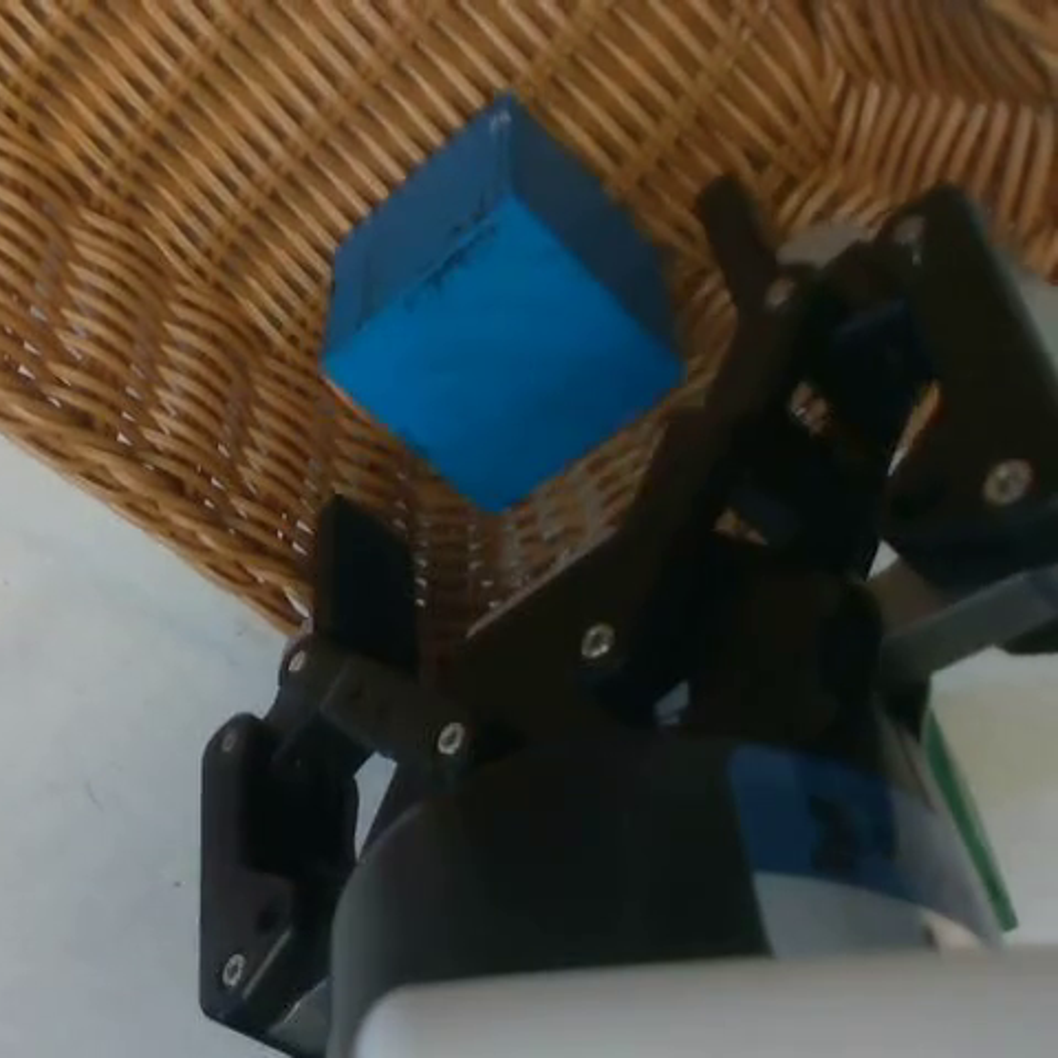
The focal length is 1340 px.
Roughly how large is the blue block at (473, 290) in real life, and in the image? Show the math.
True size ~ 6.9 cm
Opposite edges: (387, 199), (612, 436)
Size in the image = sqrt((612 - 387)**2 + (436 - 199)**2) = 327 px
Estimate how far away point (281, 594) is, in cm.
29.4
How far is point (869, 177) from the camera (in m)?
0.27
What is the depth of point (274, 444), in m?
0.30
